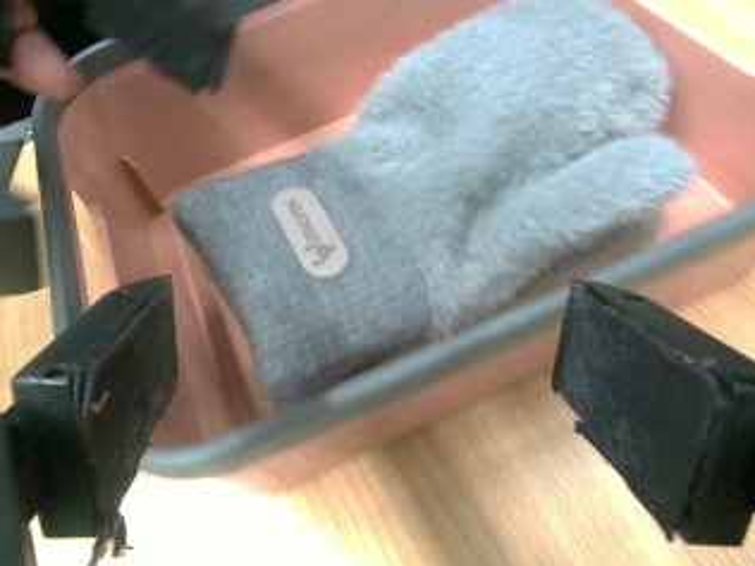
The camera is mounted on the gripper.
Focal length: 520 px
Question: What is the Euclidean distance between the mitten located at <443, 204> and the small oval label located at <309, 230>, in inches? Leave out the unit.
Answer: 2

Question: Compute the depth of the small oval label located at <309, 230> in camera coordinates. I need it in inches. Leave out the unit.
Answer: 7

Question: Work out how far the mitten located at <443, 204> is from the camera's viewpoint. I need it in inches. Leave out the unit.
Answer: 7

